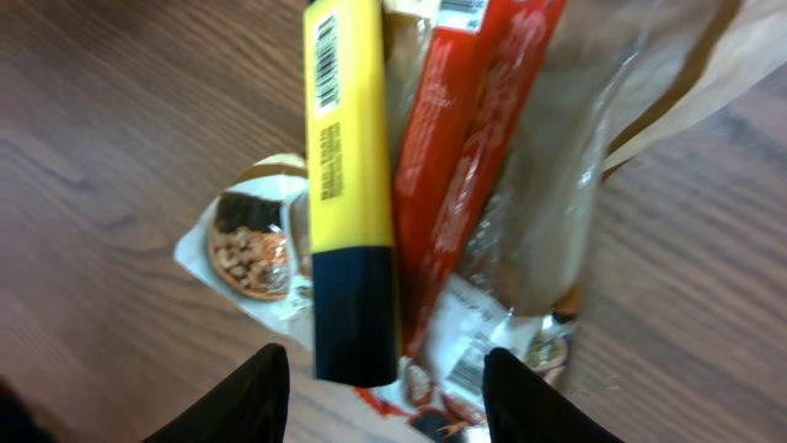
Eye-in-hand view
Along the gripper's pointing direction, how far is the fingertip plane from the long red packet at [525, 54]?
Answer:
22mm.
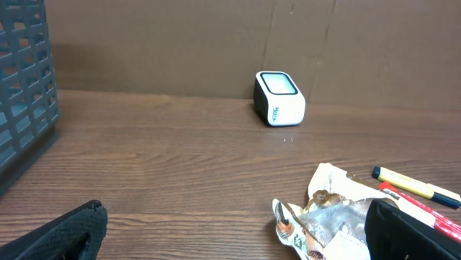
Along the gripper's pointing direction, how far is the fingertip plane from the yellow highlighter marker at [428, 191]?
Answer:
211mm.
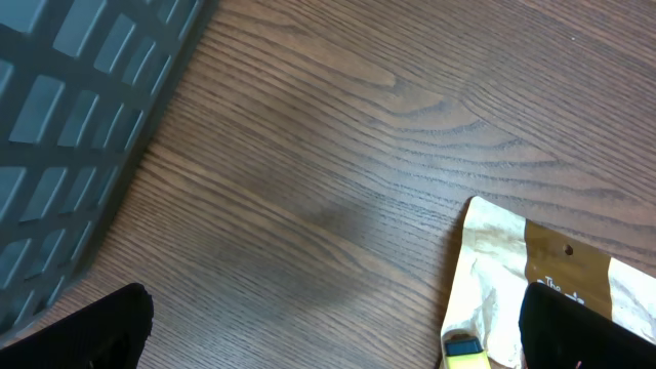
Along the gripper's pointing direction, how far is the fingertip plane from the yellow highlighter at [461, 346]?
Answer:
74mm.
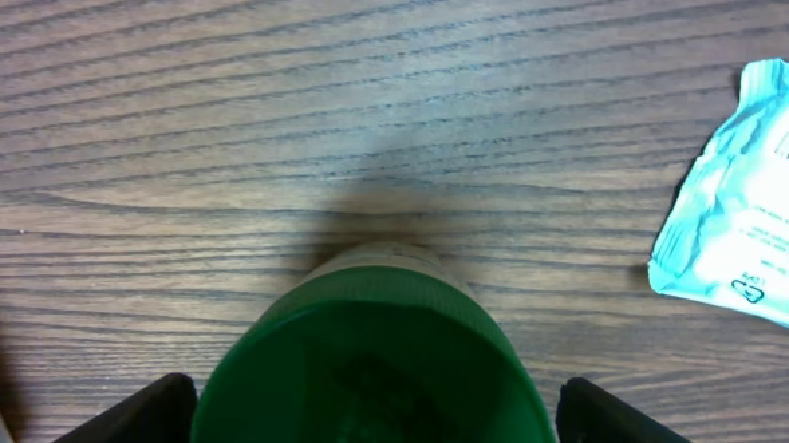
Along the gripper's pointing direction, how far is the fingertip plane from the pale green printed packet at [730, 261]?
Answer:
47mm.
